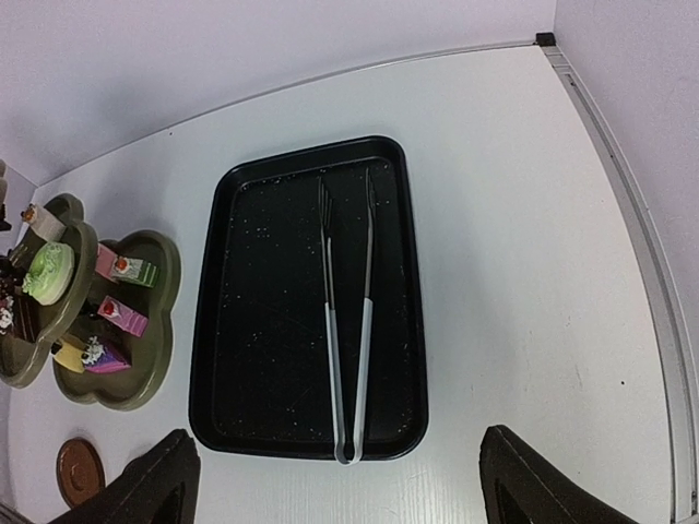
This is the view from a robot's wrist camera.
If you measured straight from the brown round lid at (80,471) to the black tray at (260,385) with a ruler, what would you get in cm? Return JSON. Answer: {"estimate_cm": 32.4}
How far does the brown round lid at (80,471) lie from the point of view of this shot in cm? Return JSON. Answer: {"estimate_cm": 37.7}
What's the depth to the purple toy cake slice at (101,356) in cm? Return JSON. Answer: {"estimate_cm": 39.8}
